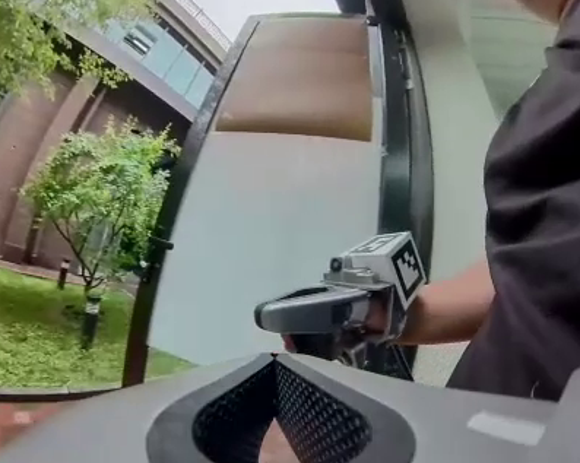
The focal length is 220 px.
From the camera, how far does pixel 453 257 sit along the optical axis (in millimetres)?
627

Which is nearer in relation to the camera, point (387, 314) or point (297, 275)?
point (387, 314)

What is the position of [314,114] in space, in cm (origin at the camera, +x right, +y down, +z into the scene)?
(8.9, -40.1, 72.1)

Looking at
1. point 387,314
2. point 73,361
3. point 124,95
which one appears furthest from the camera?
point 124,95

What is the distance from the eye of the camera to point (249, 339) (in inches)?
21.90

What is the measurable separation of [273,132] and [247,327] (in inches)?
24.69

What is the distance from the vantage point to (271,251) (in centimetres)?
62.0

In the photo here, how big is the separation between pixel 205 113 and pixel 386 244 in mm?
843

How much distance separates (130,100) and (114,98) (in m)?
0.47

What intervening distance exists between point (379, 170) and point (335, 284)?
1.724 feet

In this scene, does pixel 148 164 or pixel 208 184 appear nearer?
pixel 208 184

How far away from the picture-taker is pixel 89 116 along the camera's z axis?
164.35 inches

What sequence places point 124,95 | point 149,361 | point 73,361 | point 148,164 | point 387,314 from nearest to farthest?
point 387,314, point 149,361, point 73,361, point 148,164, point 124,95

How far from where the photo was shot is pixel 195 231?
0.66 meters

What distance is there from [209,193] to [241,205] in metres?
0.12

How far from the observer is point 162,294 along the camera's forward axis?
60.9 cm

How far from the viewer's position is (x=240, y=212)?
0.66 meters

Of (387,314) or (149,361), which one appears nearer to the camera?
(387,314)

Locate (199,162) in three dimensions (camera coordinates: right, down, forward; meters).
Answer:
(-0.314, -0.248, 0.729)

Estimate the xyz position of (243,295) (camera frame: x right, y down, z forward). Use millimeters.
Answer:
(-131, 181, 593)

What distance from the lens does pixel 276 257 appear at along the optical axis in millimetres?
614

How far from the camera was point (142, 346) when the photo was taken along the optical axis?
0.56 m

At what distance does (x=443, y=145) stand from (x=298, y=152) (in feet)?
1.82
